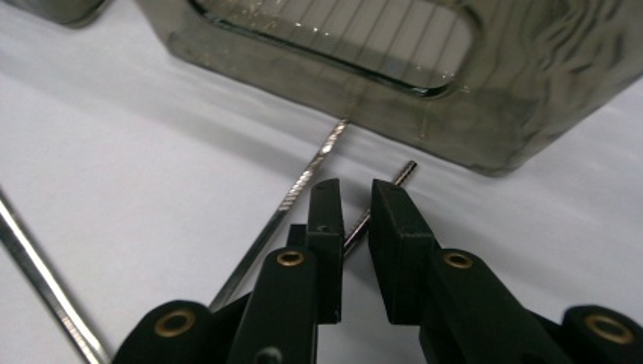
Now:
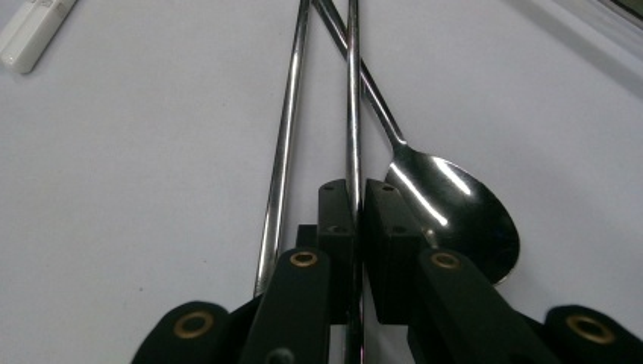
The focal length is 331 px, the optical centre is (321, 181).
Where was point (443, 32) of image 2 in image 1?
[157, 231]
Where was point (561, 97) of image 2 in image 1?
hidden
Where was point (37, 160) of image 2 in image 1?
out of view
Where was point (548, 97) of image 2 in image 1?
hidden
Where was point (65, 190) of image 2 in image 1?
out of view
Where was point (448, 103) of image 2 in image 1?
hidden
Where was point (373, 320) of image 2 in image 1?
on the gripper
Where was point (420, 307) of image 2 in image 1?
on the gripper
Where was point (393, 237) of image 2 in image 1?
on the gripper
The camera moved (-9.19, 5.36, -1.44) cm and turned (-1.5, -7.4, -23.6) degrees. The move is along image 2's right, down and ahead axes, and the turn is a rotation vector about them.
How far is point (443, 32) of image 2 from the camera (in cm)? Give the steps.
Match in image 1: (157, 231)
Lens distortion: small
Without the rotation = (157, 231) rotated by (1.5, 7.4, 23.6) degrees = (202, 162)
Parallax in x = 202 - 443 = -241 px
Pixels from centre = 202 - 321 = -119 px
Depth = (focal length * move right - pixels from centre * move ahead) / parallax = (331 * (-9.19) - (-119) * (-1.44)) / (-241) = (-3041.89 - 171.36) / (-241) = -3213.25 / (-241) = 13.3 cm
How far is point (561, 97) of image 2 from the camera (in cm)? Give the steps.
Match in image 1: hidden, so can't triangulate
Estimated depth ~ 12.3 cm
